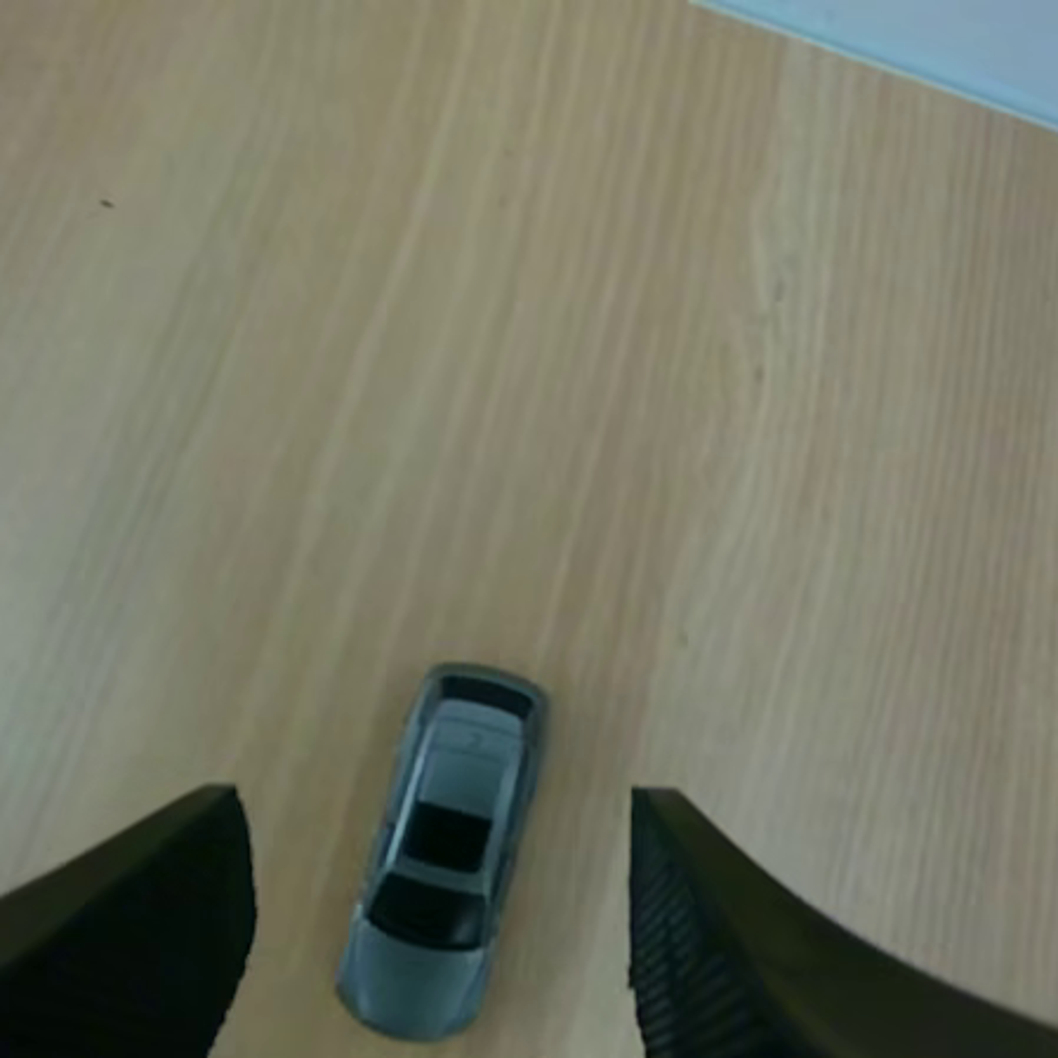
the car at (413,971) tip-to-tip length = 0.067 metres
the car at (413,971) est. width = 0.025 metres
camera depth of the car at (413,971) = 0.160 metres
